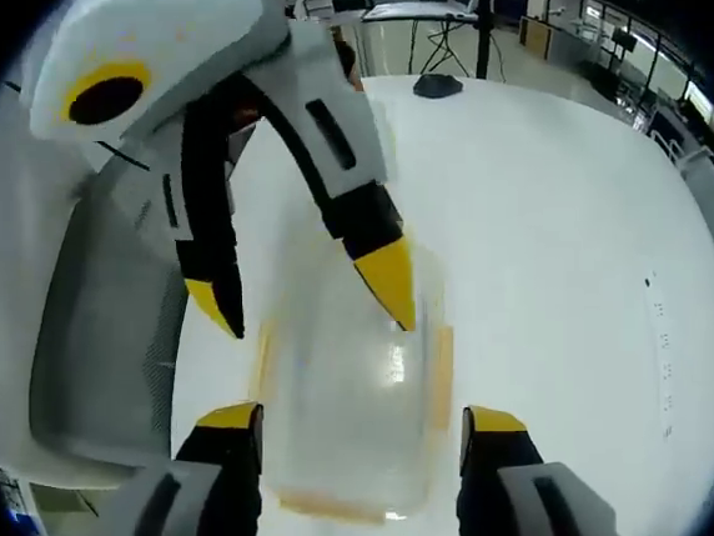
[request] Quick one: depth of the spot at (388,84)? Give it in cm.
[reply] 43.6 centimetres
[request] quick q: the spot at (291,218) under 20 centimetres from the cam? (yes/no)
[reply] No
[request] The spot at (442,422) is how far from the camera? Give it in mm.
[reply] 176 millimetres
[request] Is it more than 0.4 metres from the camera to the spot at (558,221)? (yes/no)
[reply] No
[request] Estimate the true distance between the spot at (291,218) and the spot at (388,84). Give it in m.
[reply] 0.372 metres
